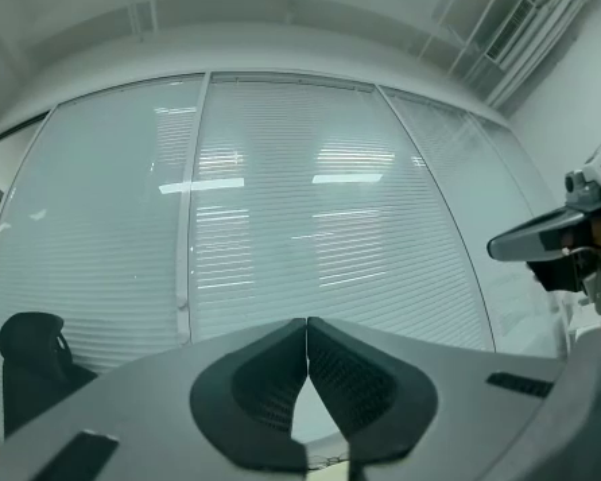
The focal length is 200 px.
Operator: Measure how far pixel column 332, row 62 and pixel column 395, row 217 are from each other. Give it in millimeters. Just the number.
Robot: 1306
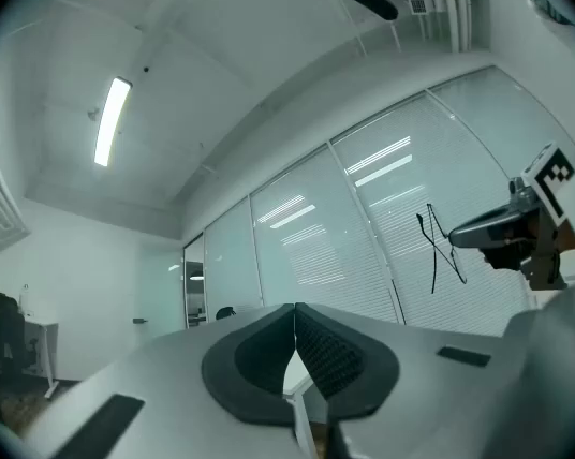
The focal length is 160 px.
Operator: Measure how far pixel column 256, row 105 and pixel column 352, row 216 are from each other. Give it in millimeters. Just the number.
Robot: 2007
